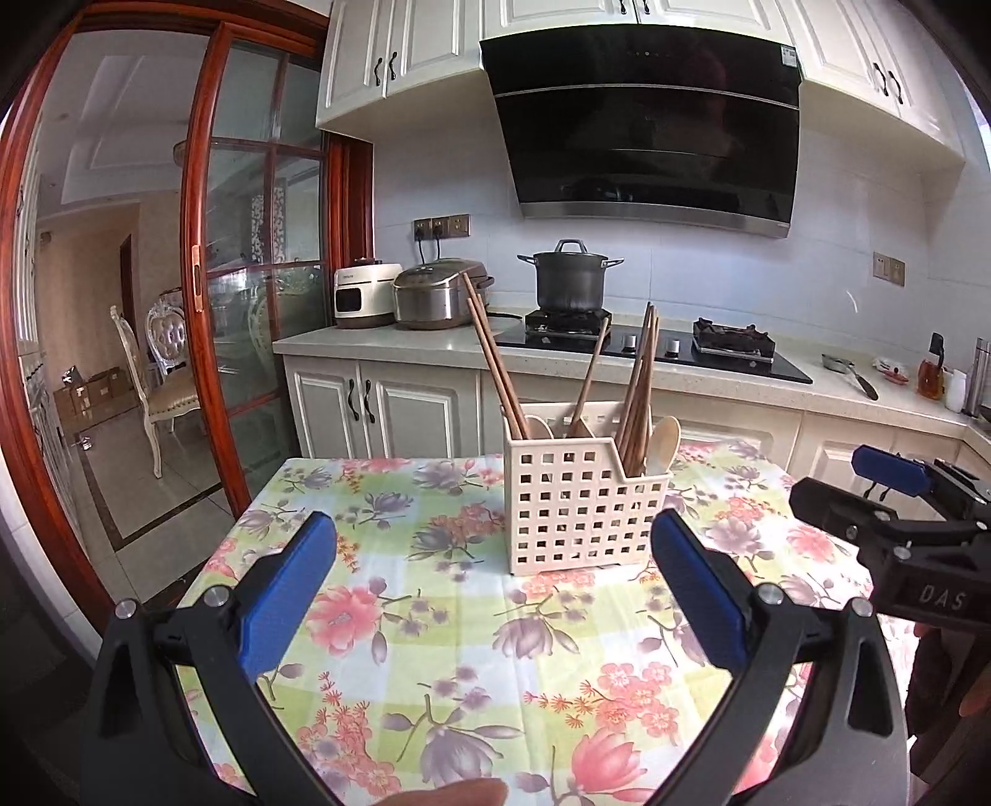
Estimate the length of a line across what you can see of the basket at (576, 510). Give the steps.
Actual size ~ 16.0 cm
Edge pixels: (585, 403), (590, 566)
Apparent size = sqrt((590 - 585)**2 + (566 - 403)**2) = 163 px
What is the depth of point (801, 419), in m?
0.62
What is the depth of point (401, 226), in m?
1.48
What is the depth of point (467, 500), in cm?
47.4
